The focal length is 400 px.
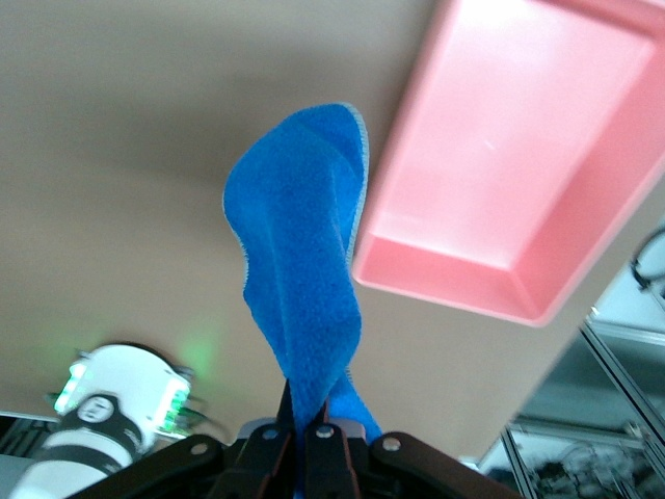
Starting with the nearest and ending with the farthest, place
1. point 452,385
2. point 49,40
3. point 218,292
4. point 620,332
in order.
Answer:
point 49,40, point 218,292, point 452,385, point 620,332

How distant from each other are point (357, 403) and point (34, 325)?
68.0 cm

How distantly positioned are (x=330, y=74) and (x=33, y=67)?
0.318 meters

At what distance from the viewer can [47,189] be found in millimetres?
503

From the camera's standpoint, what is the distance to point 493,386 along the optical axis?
2.253 feet

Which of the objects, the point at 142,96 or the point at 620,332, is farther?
the point at 620,332

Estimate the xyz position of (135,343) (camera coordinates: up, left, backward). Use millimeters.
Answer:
(-150, 323, -648)

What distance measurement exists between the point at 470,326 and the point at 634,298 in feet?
3.845

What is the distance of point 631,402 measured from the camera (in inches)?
47.09

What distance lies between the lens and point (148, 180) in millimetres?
494

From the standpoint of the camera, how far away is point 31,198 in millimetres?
509

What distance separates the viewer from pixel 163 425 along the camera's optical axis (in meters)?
0.638

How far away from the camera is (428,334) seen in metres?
0.625

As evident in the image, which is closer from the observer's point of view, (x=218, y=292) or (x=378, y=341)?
(x=218, y=292)

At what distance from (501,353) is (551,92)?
0.402 meters

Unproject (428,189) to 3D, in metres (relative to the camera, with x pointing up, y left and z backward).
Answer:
(0.075, -0.115, -0.492)

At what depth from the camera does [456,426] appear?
2.460ft
